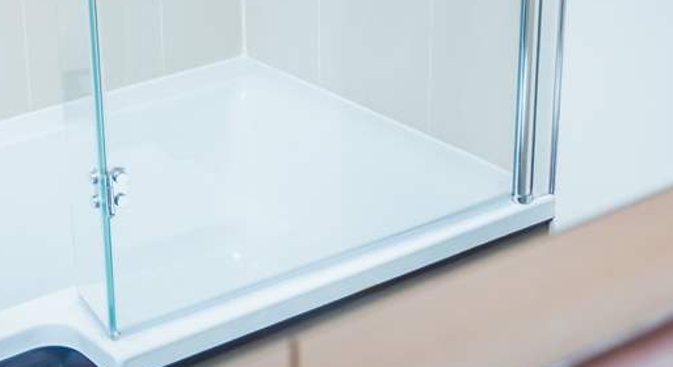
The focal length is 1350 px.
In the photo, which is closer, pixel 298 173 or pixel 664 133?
pixel 664 133

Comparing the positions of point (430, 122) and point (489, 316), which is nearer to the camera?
point (489, 316)

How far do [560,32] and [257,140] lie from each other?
587mm

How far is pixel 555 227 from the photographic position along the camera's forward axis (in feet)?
3.09

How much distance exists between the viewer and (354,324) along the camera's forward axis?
813 millimetres

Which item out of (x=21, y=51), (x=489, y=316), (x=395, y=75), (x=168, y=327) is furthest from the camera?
(x=21, y=51)

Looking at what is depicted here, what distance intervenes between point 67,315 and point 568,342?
1.97ft

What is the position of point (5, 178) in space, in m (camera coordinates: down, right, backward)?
(-0.01, -0.54, -2.16)

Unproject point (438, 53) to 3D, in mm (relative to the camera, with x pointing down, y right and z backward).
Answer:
(-166, 129, -1738)

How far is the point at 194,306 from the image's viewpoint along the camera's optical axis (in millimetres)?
1359

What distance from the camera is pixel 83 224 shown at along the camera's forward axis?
1.89 meters

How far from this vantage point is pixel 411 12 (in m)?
1.81

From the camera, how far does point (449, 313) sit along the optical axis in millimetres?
835

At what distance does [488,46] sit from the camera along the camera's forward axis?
164 cm

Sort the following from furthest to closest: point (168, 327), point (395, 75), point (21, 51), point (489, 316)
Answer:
point (21, 51) → point (395, 75) → point (168, 327) → point (489, 316)

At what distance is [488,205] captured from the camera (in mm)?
1160

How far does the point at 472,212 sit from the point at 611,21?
0.21 m

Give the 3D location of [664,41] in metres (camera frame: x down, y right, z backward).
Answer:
(-0.12, 0.27, -1.15)

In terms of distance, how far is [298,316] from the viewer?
91 centimetres

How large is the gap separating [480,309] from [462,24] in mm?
979

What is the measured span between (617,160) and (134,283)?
0.74m

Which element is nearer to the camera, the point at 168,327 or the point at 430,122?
the point at 168,327

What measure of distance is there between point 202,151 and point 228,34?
0.17m
